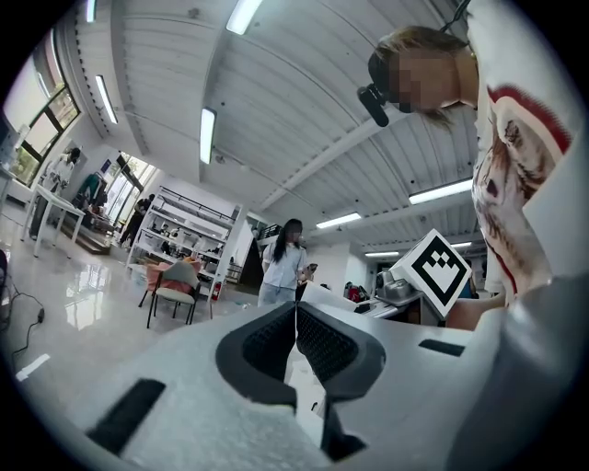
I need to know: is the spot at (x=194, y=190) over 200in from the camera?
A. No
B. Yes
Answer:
B. Yes
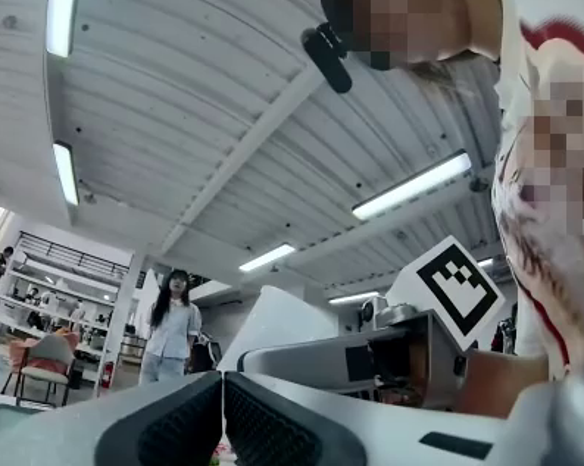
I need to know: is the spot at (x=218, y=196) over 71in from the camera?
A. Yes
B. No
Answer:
A. Yes
